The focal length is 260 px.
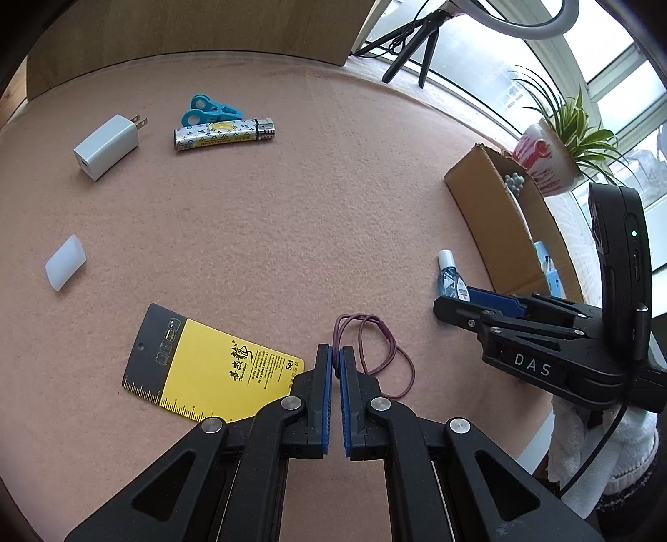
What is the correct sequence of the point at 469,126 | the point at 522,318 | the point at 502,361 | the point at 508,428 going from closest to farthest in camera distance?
the point at 502,361 → the point at 522,318 → the point at 508,428 → the point at 469,126

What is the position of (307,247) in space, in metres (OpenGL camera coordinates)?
(-0.018, 0.024, -0.161)

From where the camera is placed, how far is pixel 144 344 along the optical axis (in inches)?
4.06

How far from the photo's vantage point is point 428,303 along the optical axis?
18.6cm

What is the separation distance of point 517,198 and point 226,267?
40.3 cm

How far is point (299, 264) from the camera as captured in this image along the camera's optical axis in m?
0.155

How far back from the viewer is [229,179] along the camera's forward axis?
15.6cm

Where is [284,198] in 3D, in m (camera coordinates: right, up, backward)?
(-0.035, 0.059, -0.167)

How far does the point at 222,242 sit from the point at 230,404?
0.091 meters

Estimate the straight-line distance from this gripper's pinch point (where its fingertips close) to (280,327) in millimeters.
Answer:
32

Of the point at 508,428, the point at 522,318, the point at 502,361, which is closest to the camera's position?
the point at 502,361

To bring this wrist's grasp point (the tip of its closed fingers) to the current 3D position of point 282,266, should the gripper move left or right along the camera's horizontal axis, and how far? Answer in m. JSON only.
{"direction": "left", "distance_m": 0.031}

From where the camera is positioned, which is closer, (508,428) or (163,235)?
(163,235)

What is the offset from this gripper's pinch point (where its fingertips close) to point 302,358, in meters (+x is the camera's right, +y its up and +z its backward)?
(-0.018, -0.006, -0.006)

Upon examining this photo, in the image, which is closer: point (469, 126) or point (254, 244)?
point (254, 244)

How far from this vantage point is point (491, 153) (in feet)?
0.757

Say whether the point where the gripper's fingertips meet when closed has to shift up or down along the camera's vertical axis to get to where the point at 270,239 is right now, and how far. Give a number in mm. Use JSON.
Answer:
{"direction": "up", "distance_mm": 62}

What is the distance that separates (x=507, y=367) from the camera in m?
0.103

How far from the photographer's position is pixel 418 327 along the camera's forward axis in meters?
0.174

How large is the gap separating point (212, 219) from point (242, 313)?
2.44 inches

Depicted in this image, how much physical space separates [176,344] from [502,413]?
26.8 cm

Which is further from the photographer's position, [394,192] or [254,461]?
[394,192]

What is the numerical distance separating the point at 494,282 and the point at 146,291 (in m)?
0.291

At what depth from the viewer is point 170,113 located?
0.503 ft

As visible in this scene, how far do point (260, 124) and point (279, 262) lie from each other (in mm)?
121

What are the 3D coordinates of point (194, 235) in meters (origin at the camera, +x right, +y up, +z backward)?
(-0.083, 0.029, -0.134)

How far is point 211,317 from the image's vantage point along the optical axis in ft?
0.407
